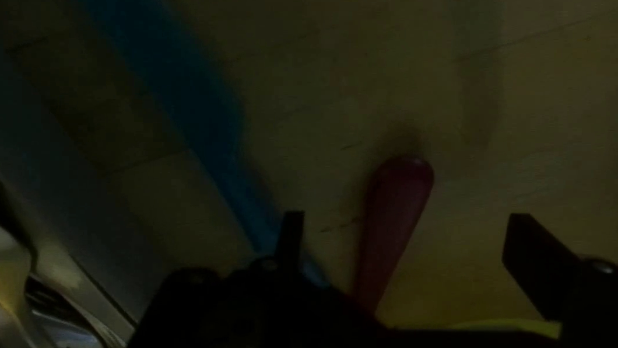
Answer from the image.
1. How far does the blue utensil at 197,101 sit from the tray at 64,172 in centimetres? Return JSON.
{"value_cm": 4.4}
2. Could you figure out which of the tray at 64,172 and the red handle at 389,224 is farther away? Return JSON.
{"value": "red handle"}
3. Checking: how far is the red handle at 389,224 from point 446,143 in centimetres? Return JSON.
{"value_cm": 3.9}
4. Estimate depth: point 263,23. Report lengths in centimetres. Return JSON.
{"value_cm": 12.9}
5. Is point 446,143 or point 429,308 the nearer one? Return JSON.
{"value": "point 446,143"}
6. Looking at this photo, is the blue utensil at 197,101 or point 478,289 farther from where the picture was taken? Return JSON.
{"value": "point 478,289"}
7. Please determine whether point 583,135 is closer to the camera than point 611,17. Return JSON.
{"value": false}
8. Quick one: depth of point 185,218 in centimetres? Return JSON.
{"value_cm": 16.9}
